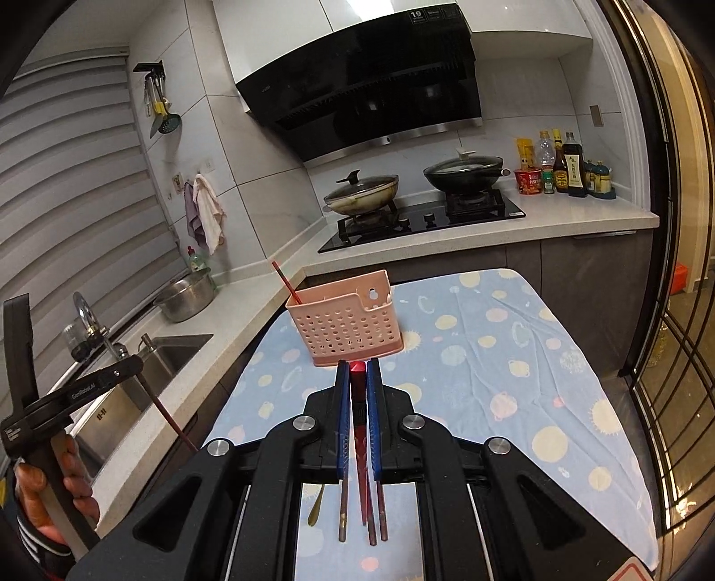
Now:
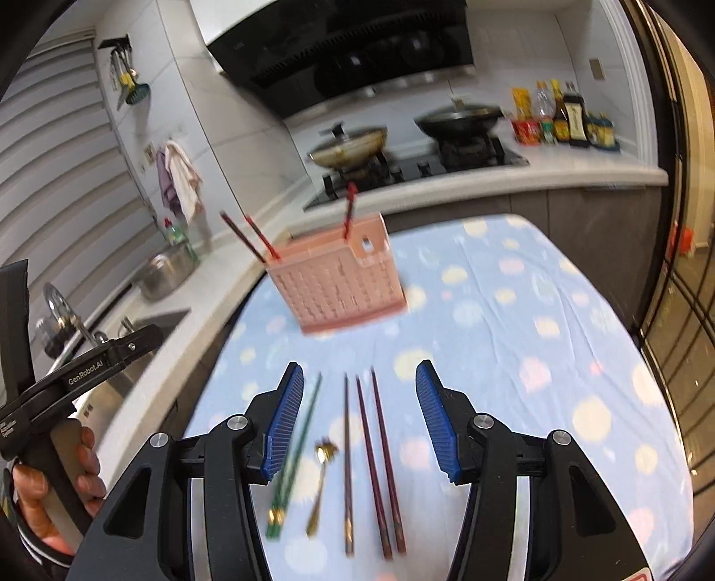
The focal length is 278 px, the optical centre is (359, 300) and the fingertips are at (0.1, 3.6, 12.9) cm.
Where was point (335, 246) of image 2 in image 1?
[346, 293]
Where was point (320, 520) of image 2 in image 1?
[319, 513]
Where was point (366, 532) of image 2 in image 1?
[357, 522]
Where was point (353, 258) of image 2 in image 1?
[360, 304]
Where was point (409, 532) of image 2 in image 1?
[392, 524]
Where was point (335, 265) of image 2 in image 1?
[345, 309]
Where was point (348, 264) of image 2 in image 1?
[356, 309]
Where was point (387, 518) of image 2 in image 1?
[374, 512]
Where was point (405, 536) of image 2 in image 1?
[387, 527]
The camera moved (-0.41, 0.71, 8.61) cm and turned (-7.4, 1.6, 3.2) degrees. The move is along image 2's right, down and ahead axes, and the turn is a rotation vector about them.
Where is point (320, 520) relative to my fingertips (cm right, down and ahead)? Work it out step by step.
Match in image 1: (319, 513)
Lens distortion: noticeable, but triangulation still works here
With the camera's turn undone = (319, 513) rotated by (7.4, -1.6, -3.2) degrees = (325, 463)
Parallax in y = 463 - 520 = -57 px
Pixels from centre = 463 - 300 = 163 px
Depth = (focal length * move down - pixels from centre * move ahead) / parallax = (278 * 0.71 - 163 * 8.61) / (-57) = (197.38 - 1403.43) / (-57) = -1206.05 / (-57) = 21.2 cm
Right of the camera: about -3.9 cm
Down from the camera: about 22.1 cm
Offset = (right, down, depth) - fingertips = (-3.9, 22.1, 21.2) - (0.1, 3.6, 12.9) = (-4.0, 18.5, 8.3) cm
Would closing now pinch that exact spot? no
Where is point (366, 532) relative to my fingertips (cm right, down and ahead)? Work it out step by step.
Match in image 1: (357, 522)
Lens distortion: noticeable, but triangulation still works here
With the camera's turn undone = (357, 522) rotated by (7.4, -1.6, -3.2) degrees = (360, 468)
Parallax in y = 468 - 532 = -64 px
Pixels from centre = 468 - 300 = 168 px
Depth = (focal length * move down - pixels from centre * move ahead) / parallax = (278 * 0.71 - 168 * 8.61) / (-64) = (197.38 - 1446.48) / (-64) = -1249.1 / (-64) = 19.5 cm
Right of the camera: about 0.7 cm
Down from the camera: about 22.0 cm
Offset = (right, down, depth) - fingertips = (0.7, 22.0, 19.5) - (0.1, 3.6, 12.9) = (0.6, 18.4, 6.6) cm
Would closing now pinch that exact spot? no
